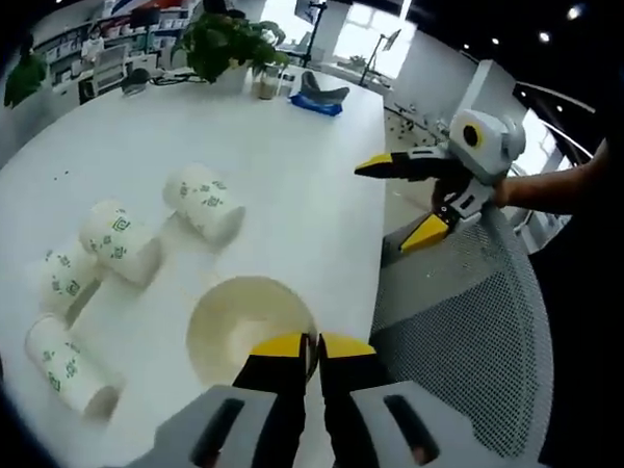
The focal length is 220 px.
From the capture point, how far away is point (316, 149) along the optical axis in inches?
17.80

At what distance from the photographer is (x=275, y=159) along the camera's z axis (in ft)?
1.259

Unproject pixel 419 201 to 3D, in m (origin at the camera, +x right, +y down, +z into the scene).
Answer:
(1.175, -0.353, 2.182)

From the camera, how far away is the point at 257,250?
251 mm

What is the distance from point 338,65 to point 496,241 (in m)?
4.139

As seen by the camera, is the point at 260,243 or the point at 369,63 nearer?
the point at 260,243

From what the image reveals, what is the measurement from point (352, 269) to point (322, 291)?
0.053m

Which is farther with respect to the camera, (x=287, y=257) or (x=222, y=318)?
(x=287, y=257)

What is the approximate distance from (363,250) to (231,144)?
1.027 feet

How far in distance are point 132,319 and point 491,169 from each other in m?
0.390

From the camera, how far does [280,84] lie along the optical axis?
626 millimetres

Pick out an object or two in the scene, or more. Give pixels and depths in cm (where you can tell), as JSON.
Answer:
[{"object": "upright paper cup", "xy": [244, 325], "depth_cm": 11.3}, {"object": "potted plant", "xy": [227, 43]}, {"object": "grey mesh chair", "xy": [461, 325]}, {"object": "white desk", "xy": [284, 158], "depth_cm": 39.4}]

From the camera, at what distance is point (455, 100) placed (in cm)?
368.4

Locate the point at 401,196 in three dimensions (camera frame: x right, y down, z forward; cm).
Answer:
(93.0, -38.9, 212.0)

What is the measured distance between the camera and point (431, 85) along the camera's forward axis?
371.3 cm

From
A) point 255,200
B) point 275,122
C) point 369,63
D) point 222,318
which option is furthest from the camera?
point 369,63

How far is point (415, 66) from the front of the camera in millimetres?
3540

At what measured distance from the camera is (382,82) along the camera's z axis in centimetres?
261.5
